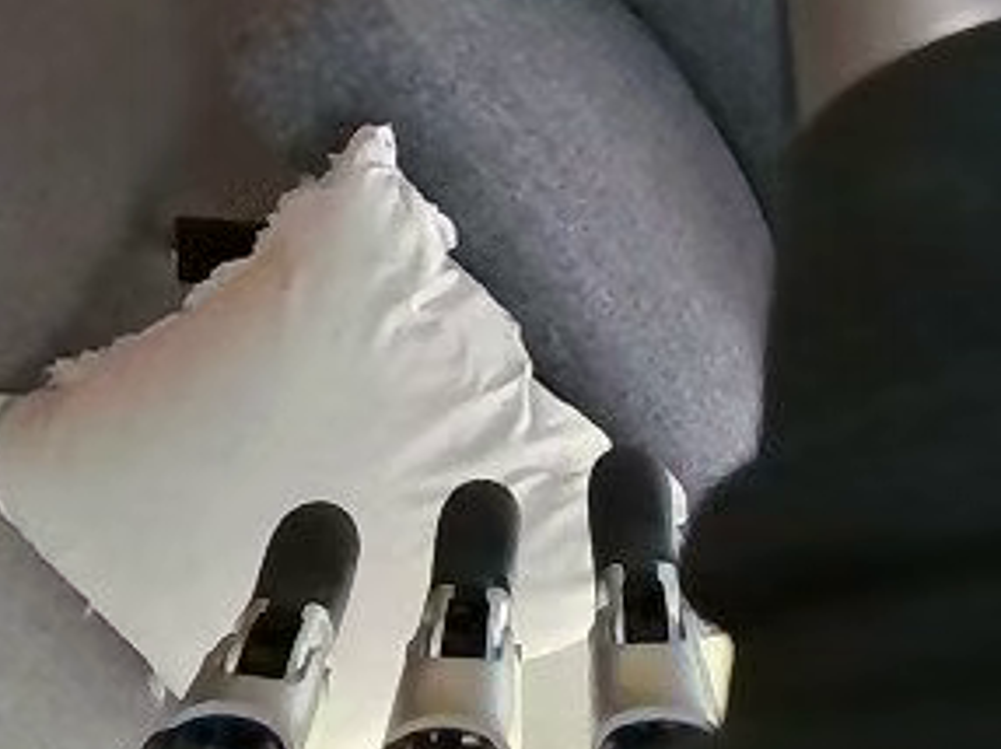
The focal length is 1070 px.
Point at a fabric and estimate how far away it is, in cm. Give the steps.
Location: (344, 372)
Edges: (120, 628), (522, 348)
Size in pixels = sqrt((522 - 120)**2 + (628 - 348)**2) = 490 px
True size ~ 32.4 cm
Depth = focal length * true size / size in pixels = 1070 * 32.4 / 490 = 70.8 cm
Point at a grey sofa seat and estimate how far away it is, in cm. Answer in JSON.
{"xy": [565, 43], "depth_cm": 96.2}
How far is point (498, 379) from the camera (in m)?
0.723
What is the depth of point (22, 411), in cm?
75.3
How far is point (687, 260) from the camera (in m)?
0.938
